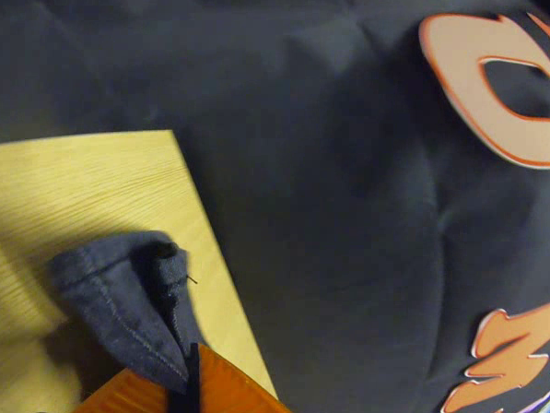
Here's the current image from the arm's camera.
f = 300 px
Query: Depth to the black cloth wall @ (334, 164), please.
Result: 41.8 cm
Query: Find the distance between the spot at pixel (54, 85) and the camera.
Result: 34.5 cm
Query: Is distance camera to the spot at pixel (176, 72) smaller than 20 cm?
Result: no
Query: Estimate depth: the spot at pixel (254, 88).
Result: 41.0 cm
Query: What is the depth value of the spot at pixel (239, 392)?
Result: 9.2 cm
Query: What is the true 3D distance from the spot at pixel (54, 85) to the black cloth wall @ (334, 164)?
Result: 46.4 cm
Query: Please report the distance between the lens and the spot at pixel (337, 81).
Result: 38.8 cm
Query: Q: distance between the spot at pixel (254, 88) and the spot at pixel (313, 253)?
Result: 29.4 cm
